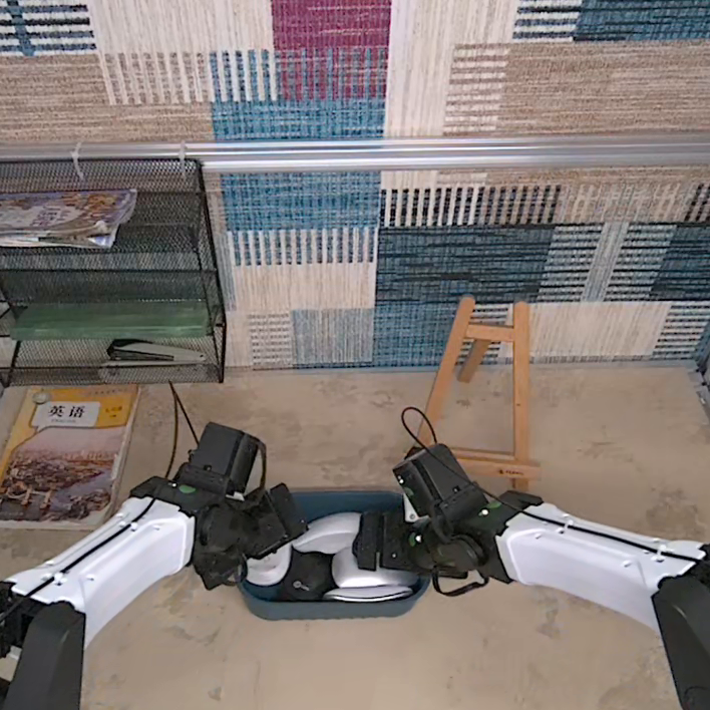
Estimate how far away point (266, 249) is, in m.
1.090
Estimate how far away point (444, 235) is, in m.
1.083
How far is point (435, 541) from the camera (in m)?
0.790
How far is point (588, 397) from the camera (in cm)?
118.8
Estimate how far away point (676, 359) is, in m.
1.256
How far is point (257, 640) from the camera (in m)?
0.947
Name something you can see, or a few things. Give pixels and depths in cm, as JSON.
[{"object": "black stapler", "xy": [123, 348], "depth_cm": 112.0}, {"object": "black wire mesh shelf", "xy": [122, 310], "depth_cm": 113.2}, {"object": "magazine on shelf top", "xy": [3, 219], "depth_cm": 88.4}]
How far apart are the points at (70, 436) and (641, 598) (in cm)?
86.2
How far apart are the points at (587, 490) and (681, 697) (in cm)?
57.6
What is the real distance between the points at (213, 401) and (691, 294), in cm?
75.4
